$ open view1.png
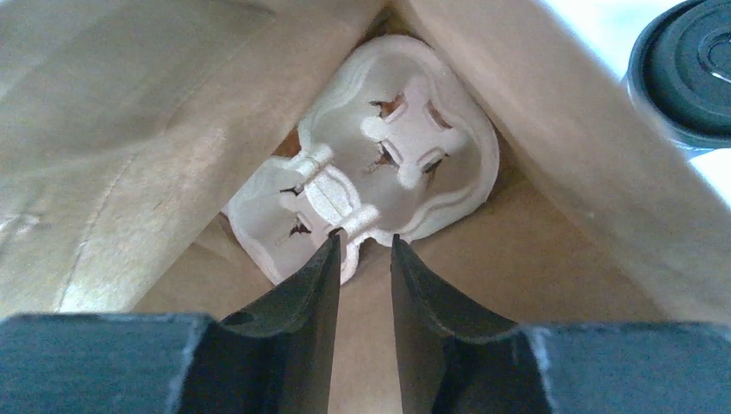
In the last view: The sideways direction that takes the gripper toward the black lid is right.
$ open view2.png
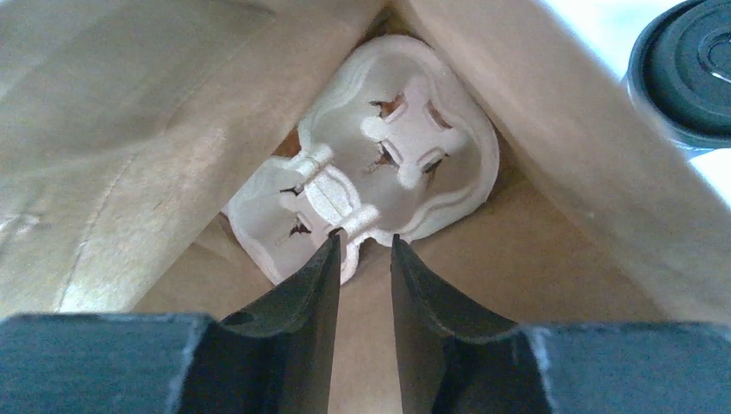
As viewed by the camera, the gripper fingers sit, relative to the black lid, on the left.
